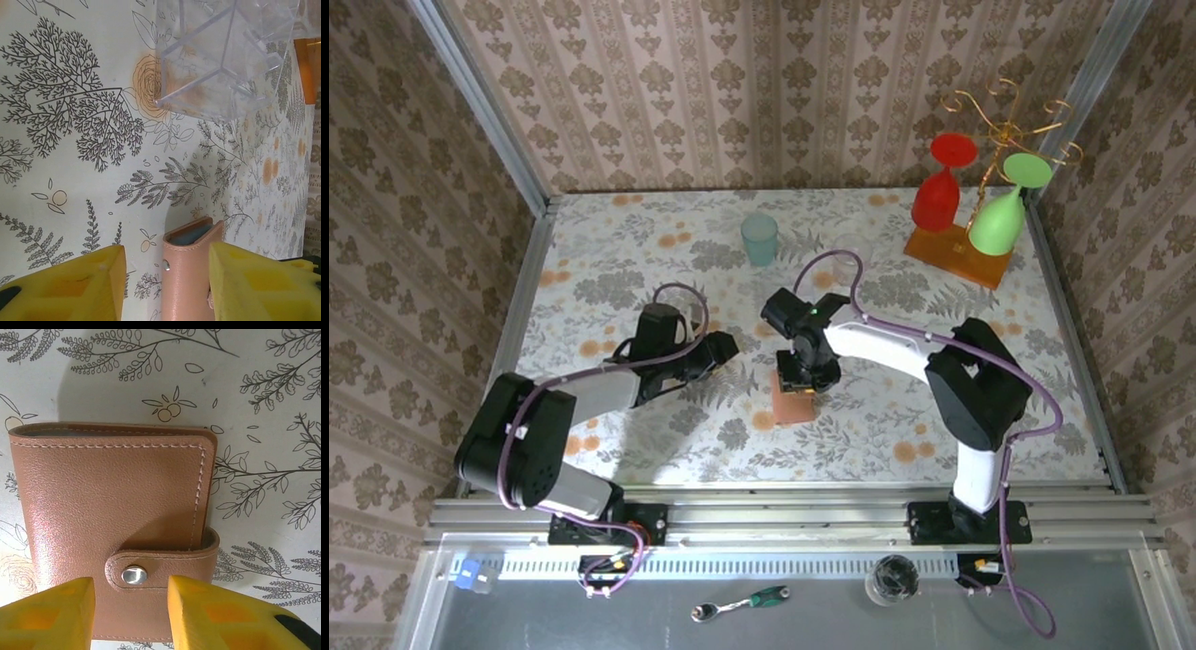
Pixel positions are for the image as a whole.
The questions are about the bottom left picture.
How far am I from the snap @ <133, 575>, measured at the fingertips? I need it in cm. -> 0.6 centimeters
